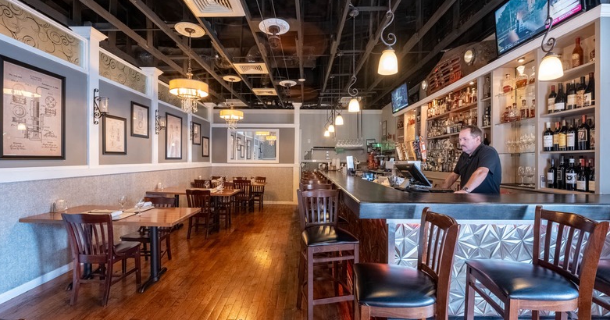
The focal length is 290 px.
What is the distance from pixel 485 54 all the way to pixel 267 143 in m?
6.70

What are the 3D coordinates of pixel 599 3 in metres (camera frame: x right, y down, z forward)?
(2.53, -1.35, 2.51)

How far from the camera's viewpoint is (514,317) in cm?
133

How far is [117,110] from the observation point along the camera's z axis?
15.3 feet

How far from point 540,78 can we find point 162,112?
245 inches

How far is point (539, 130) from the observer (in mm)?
3042

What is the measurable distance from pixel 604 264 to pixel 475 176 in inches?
47.0

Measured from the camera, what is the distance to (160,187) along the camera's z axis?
18.8 feet

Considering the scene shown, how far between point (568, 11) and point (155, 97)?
20.3 feet

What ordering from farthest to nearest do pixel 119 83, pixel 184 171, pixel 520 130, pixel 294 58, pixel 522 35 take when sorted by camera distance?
pixel 184 171 → pixel 294 58 → pixel 119 83 → pixel 520 130 → pixel 522 35

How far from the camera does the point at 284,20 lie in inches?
148

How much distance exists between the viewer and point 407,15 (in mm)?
4486

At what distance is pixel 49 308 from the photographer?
9.03ft

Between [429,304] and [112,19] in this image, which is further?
[112,19]

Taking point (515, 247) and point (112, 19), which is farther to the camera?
point (112, 19)

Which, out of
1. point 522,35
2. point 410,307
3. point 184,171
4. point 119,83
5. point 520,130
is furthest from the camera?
point 184,171

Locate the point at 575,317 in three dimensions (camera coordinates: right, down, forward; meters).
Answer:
(2.00, 1.17, 2.15)

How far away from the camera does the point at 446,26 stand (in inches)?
169

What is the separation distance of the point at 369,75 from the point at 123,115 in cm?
533

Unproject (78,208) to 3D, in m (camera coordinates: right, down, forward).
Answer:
(-2.81, 0.61, 3.58)

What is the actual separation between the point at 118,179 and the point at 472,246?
4933mm

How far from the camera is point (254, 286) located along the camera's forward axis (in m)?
3.25

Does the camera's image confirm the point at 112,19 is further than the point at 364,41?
No
